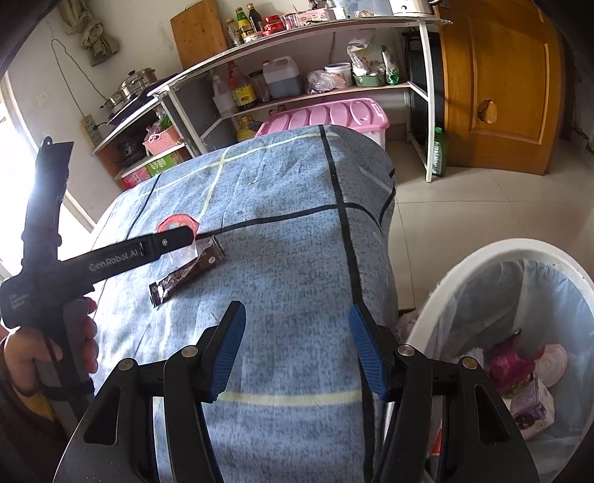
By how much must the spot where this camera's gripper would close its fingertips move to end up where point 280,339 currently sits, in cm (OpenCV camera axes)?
(-1.1, 2.2, 1.2)

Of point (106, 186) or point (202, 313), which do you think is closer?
point (202, 313)

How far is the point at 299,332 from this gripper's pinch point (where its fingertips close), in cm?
2.0

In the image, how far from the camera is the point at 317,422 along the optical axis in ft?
0.337

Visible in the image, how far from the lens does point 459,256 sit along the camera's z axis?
65.4cm

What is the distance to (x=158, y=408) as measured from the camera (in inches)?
4.98

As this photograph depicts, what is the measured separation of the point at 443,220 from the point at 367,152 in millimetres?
628

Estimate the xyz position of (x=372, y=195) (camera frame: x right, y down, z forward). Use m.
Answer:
(0.094, -0.067, 0.264)

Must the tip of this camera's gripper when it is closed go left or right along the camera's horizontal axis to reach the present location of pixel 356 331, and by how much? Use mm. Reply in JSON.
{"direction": "right", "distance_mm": 29}

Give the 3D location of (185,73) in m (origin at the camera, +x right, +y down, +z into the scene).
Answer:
(-0.430, -0.687, 0.611)

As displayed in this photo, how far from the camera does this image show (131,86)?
0.714 meters

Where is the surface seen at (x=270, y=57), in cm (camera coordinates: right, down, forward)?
(-12.6, -96.5, 83.8)

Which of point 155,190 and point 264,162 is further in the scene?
point 155,190

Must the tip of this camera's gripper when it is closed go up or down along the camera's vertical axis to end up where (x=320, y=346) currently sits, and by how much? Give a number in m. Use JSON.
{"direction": "down", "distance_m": 0.023}

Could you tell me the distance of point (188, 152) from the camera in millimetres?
1098

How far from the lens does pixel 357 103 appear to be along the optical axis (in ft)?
2.808

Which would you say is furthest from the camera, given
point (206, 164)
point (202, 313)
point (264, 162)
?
point (206, 164)

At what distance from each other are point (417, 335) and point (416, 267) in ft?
2.178

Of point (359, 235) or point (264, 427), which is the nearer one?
point (264, 427)

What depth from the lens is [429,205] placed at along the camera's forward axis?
2.701ft

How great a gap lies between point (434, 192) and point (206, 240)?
97.2 centimetres

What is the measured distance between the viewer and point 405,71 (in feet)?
2.501

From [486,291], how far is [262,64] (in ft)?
4.103

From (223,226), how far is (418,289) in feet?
2.101

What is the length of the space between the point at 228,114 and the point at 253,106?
0.478 feet

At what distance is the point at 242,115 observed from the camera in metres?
1.097

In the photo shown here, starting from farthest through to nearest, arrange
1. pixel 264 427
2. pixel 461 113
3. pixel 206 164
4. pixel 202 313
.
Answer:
pixel 461 113
pixel 206 164
pixel 202 313
pixel 264 427
